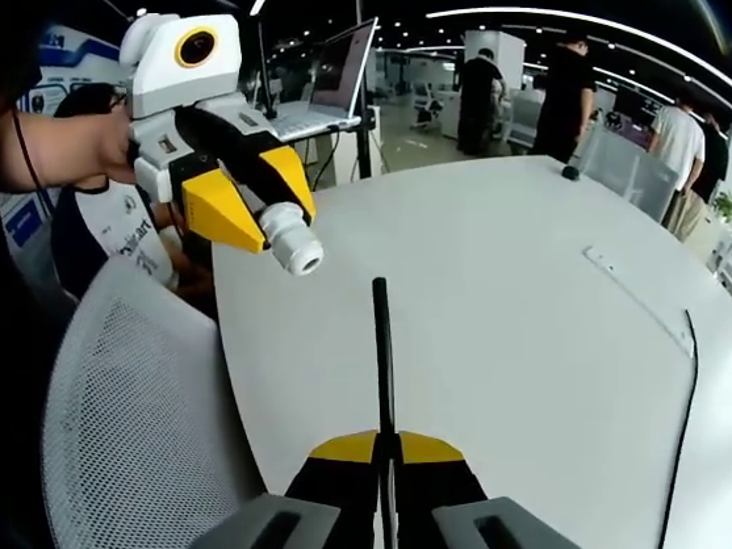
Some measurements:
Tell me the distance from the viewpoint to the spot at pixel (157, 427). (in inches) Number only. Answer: 6.4
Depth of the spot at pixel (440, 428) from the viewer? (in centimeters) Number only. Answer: 21.2
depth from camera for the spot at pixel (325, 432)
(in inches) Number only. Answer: 8.5
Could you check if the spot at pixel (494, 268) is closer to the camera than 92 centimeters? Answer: yes
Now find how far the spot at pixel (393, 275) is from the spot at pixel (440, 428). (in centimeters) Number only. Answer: 21.0
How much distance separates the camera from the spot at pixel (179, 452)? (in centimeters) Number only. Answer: 16.3
